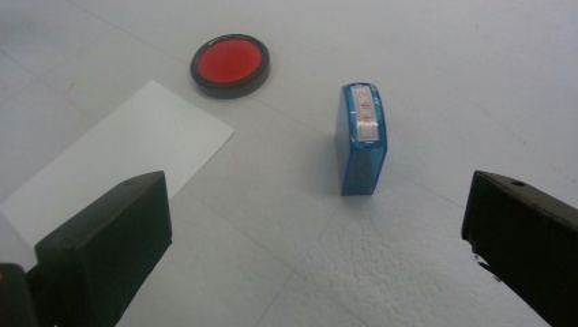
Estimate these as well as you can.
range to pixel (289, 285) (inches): 7
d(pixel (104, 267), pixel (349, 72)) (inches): 9
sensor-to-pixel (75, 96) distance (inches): 11
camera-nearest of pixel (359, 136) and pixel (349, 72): pixel (359, 136)
